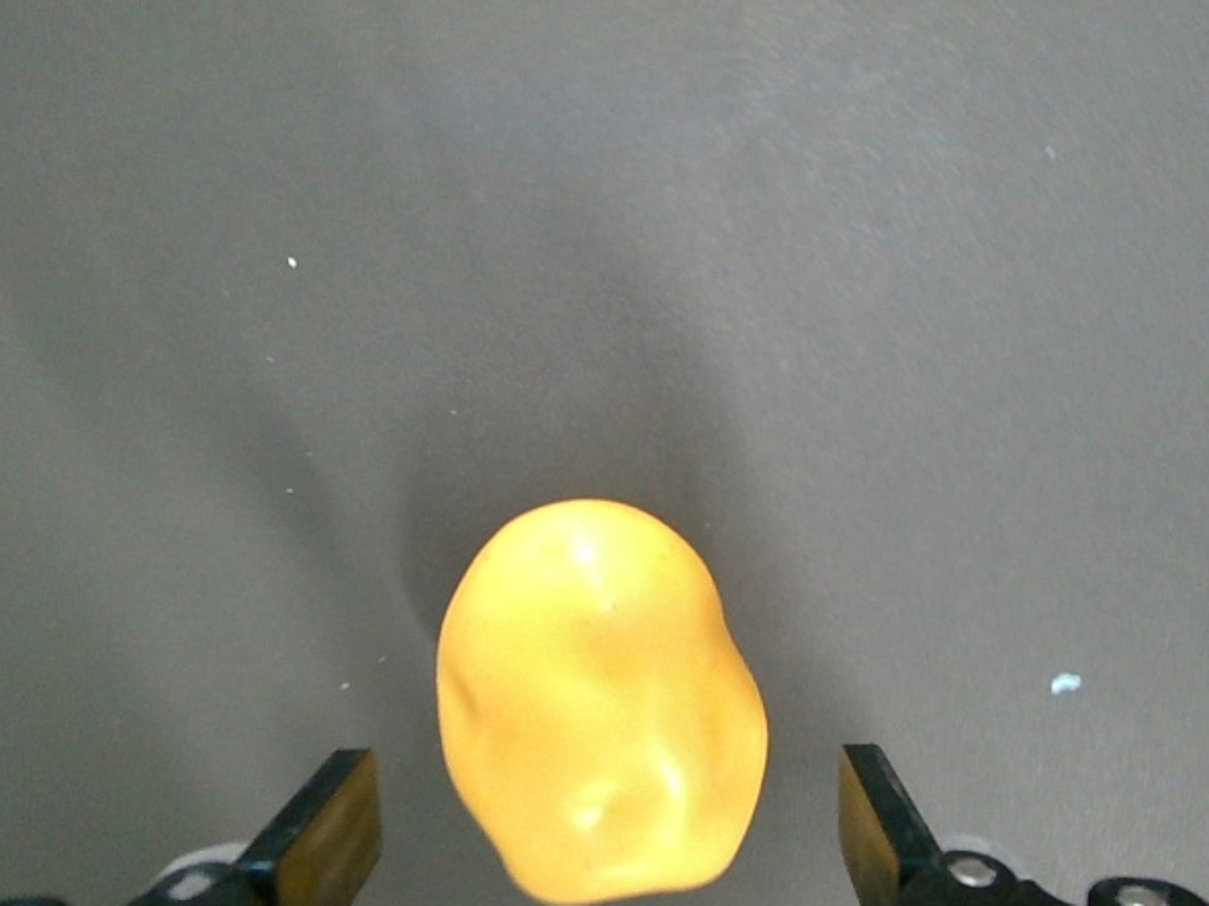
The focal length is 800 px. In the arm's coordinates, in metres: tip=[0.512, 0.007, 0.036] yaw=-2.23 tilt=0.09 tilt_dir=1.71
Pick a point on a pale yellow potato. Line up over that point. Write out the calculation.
Pale yellow potato: pixel (602, 704)
Going straight down, the gripper lands at: (611, 799)
Offset right in the picture ≈ 0.001 m
Offset up in the picture ≈ 0.025 m
Picture right, in the arm's axes = (cos(yaw), sin(yaw)) = (cos(-2.23), sin(-2.23)) = (-0.612, -0.790)
Picture up, in the arm's axes = (-sin(yaw), cos(yaw)) = (0.790, -0.612)
Move = offset right × picture right + offset up × picture up = 0.001 × (-0.612, -0.790) + 0.025 × (0.790, -0.612) = (0.019, -0.016) m
Goal = tip + move = (0.512, 0.007) + (0.019, -0.016) = (0.531, -0.009) m
Length of the move = √(0.019² + (-0.016)²) = 0.025 m
Lined up before the move (within 0.02 m)? 0.025 ≥ 0.02, so no
